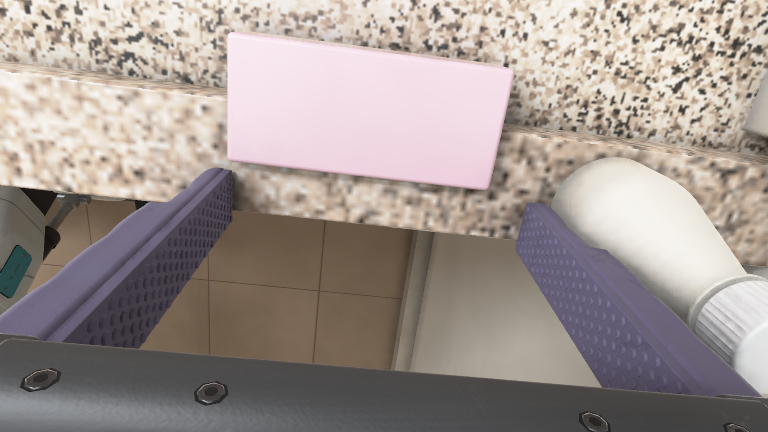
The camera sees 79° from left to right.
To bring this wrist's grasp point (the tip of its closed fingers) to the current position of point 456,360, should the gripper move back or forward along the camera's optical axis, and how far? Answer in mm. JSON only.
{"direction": "forward", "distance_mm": 585}

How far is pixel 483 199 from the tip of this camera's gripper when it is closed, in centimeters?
4.7

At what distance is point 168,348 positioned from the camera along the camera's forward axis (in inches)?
52.90

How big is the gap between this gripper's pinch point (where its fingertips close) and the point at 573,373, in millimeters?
286

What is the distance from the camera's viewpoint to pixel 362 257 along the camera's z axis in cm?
124.6

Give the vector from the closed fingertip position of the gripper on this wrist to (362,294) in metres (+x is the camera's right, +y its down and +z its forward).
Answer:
(-0.057, 0.219, 1.081)

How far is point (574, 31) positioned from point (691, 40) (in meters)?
0.052

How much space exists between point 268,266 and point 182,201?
1.126m

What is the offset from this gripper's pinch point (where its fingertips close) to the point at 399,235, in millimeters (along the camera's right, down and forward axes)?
(43, 53, 1016)

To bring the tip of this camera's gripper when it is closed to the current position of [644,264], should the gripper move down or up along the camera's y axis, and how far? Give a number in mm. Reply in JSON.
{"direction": "down", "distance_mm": 18}

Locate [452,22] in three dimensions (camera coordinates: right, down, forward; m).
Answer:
(0.029, -0.082, 0.198)

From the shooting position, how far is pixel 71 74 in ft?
0.624

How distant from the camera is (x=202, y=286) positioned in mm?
1269

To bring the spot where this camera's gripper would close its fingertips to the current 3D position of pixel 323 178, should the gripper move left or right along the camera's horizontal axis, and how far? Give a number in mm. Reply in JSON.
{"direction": "left", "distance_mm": 24}

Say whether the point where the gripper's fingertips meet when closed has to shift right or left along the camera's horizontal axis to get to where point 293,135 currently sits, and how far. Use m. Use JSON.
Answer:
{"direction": "left", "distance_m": 0.034}

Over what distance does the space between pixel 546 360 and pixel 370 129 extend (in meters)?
0.357

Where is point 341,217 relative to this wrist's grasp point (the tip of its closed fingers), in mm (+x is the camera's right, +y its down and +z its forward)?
(-17, 3, 1)

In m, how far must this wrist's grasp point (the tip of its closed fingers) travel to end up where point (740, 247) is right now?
0.171

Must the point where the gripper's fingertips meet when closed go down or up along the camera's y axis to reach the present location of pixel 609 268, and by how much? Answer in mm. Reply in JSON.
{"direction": "down", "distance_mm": 19}

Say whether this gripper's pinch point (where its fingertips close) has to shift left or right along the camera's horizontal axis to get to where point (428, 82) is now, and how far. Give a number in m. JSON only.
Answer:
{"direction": "right", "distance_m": 0.019}
